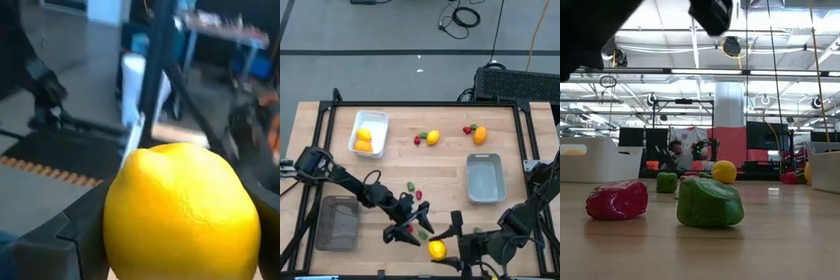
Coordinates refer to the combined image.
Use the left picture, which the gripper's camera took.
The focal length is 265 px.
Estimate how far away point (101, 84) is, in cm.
298.0
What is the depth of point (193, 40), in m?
2.459
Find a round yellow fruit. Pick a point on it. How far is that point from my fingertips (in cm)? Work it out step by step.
Where the fingertips would meet: at (182, 191), depth ≈ 10.9 cm
Round yellow fruit: at (179, 218), depth ≈ 7.1 cm
Forward = object depth - fingertip depth = 7.1 - 10.9 = -3.8 cm
Right of the fingertips ≈ -0.4 cm
Down from the fingertips ≈ 0.1 cm
Total distance = √(forward² + right² + down²) = √((-3.8)² + (-0.4)² + 0.1²) = 3.8 cm
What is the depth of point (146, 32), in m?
2.330
